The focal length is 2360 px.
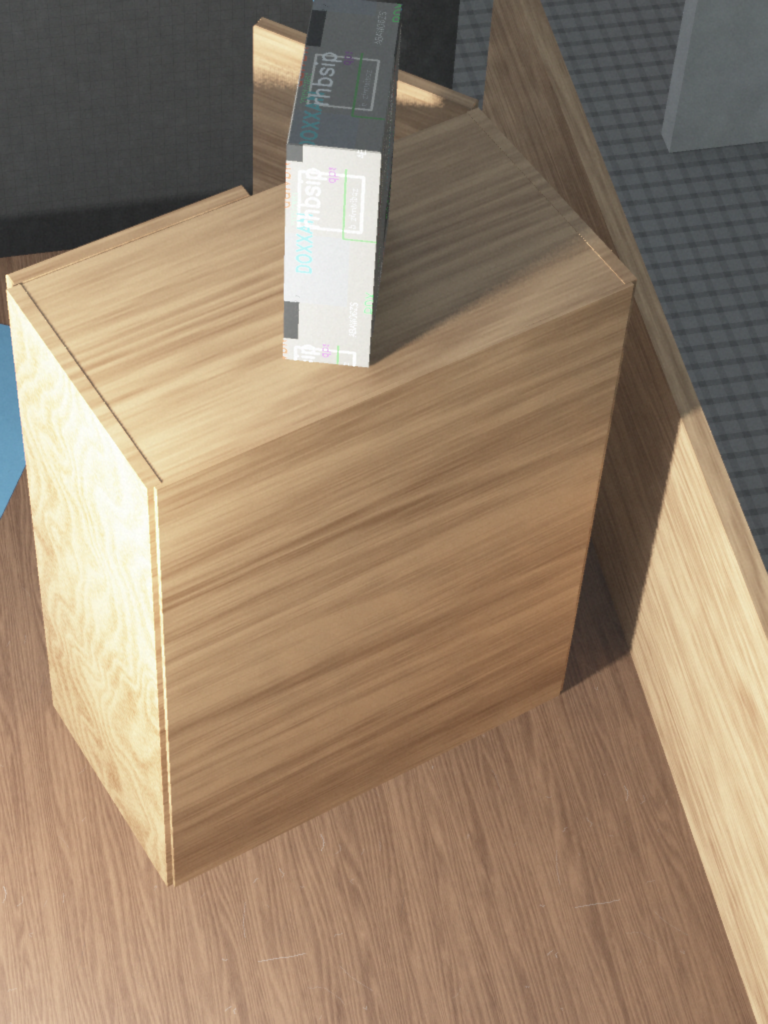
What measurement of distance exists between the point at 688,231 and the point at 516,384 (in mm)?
1920

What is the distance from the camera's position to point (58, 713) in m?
2.143

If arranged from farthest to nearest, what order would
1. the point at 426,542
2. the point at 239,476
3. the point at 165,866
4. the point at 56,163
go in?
1. the point at 56,163
2. the point at 165,866
3. the point at 426,542
4. the point at 239,476

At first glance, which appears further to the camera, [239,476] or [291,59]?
[291,59]

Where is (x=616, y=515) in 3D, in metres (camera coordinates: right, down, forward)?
(0.216, 0.003, 2.197)

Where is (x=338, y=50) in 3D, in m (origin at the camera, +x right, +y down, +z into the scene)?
(-0.031, -0.313, 1.598)

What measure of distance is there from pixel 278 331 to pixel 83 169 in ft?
3.441

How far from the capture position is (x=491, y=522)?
74.55 inches

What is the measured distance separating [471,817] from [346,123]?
76.2cm

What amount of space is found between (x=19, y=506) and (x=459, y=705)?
0.501 meters

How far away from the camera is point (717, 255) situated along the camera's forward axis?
3.595 m

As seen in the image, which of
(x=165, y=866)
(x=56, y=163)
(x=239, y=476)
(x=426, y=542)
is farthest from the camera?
(x=56, y=163)

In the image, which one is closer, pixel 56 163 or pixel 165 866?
pixel 165 866

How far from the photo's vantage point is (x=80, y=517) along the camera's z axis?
180.1cm

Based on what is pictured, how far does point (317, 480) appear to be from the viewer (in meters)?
1.716

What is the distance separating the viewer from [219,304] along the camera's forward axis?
1.730 m

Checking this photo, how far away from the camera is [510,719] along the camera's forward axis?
7.091 ft

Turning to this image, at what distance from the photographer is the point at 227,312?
1725 mm

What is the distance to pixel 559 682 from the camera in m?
2.163

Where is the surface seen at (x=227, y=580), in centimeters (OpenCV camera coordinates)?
(-11.6, 5.1, 174.4)

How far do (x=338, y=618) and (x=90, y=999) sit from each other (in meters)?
0.396

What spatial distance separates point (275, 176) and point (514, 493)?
37.7 centimetres
